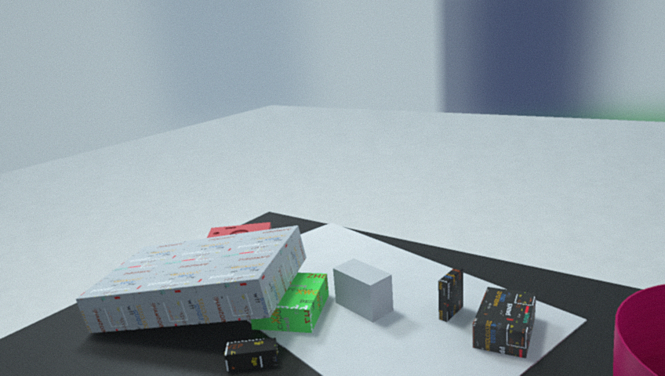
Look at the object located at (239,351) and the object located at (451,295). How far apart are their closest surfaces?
roughly 19 centimeters
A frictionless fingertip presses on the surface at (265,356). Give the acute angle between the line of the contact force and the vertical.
roughly 90 degrees
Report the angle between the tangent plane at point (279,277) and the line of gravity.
roughly 9 degrees
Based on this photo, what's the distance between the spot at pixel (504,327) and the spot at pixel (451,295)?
roughly 8 centimeters
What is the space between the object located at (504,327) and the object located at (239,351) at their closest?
roughly 20 centimeters
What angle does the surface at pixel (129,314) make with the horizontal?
roughly 90 degrees
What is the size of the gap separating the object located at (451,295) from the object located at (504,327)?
roughly 3 centimeters
